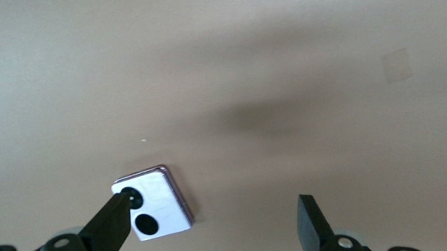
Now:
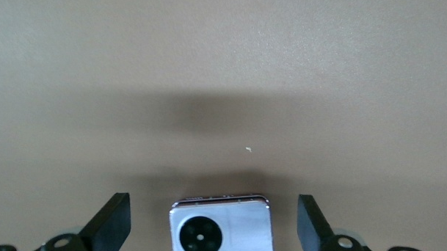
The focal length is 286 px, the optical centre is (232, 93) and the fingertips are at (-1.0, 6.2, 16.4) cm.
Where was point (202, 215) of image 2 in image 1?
[128, 185]
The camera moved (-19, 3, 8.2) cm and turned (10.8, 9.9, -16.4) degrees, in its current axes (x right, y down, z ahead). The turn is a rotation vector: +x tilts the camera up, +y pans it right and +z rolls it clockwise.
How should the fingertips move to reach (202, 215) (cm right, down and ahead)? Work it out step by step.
Match in image 1: (128, 185)
Lens distortion: small
Without the rotation = (128, 185) rotated by (-10.8, -9.9, 16.4) degrees = (22, 213)
Shift in x = 22 - 202 = -180 px
Pixels from centre = 22 - 232 = -210 px
Depth = (focal length * move right - pixels from centre * move ahead) / shift = (286 * (-19) - (-210) * 8.2) / (-180) = (-5434 - (-1722)) / (-180) = -3712 / (-180) = 20.6 cm
Right of the camera = (x - centre x) * depth / focal length = (202 - 232) * 20.6 / 286 = -2.2 cm
Down from the camera = (y - centre y) * depth / focal length = (215 - 93) * 20.6 / 286 = 8.8 cm
Offset = (right, down, depth) - fingertips = (-2.2, 8.8, 20.6) - (-1.0, 6.2, 16.4) = (-1.2, 2.6, 4.2) cm
Between the fingers? no
